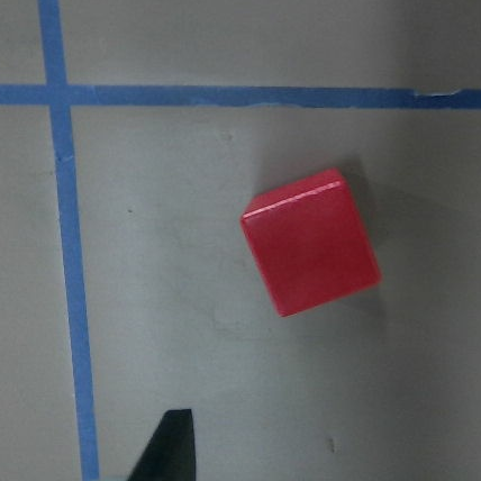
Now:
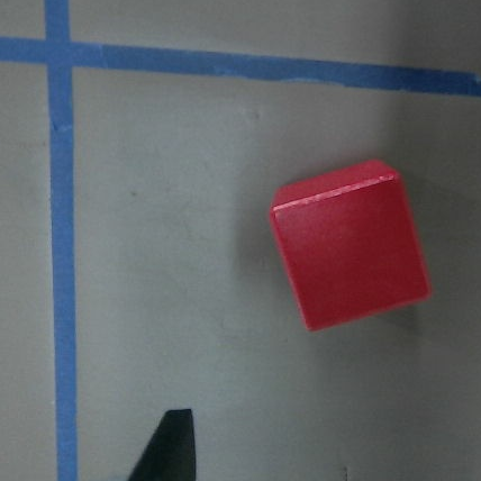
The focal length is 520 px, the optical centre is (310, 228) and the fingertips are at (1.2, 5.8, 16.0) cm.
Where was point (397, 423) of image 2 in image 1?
[372, 397]
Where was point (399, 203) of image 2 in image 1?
[348, 205]
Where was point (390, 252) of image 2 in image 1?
[343, 246]
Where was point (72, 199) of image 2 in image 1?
[78, 218]
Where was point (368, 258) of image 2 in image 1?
[324, 252]
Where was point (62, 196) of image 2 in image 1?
[69, 216]
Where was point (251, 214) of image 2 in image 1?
[230, 221]
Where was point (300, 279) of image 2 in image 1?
[269, 274]
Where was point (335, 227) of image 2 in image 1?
[295, 228]
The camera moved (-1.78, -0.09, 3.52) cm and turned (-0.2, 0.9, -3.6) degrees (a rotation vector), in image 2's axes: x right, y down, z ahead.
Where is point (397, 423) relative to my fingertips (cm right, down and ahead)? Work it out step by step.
Same point in image 1: (372, 397)
Lens distortion: small
With the camera's turn undone = (372, 397) rotated by (0.2, -0.9, 3.6) degrees = (353, 398)
Disparity in x = 353 - 397 = -44 px
Pixels from centre = 353 - 310 = 43 px
Depth = (focal length * move right - pixels from centre * move ahead) / disparity = (520 * (-1.78) - 43 * 3.52) / (-44) = (-925.6 - 151.36) / (-44) = -1076.96 / (-44) = 24.5 cm
Right of the camera = (x - centre x) * depth / focal length = (397 - 310) * 24.5 / 520 = 4.1 cm
Down from the camera = (y - centre y) * depth / focal length = (423 - 228) * 24.5 / 520 = 9.2 cm
Offset = (right, down, depth) - fingertips = (4.1, 9.2, 24.5) - (1.2, 5.8, 16.0) = (2.9, 3.4, 8.5) cm
Would closing now pinch that exact spot? no
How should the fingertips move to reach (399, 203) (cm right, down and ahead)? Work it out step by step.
Same point in image 1: (348, 205)
Lens distortion: small
With the camera's turn undone = (348, 205) rotated by (0.2, -0.9, 3.6) degrees = (341, 205)
Disparity in x = 341 - 399 = -58 px
Pixels from centre = 341 - 310 = 31 px
Depth = (focal length * move right - pixels from centre * move ahead) / disparity = (520 * (-1.78) - 31 * 3.52) / (-58) = (-925.6 - 109.12) / (-58) = -1034.72 / (-58) = 17.8 cm
Right of the camera = (x - centre x) * depth / focal length = (399 - 310) * 17.8 / 520 = 3.0 cm
Down from the camera = (y - centre y) * depth / focal length = (203 - 228) * 17.8 / 520 = -0.9 cm
Offset = (right, down, depth) - fingertips = (3.0, -0.9, 17.8) - (1.2, 5.8, 16.0) = (1.8, -6.7, 1.8) cm
Would closing now pinch that exact spot? no
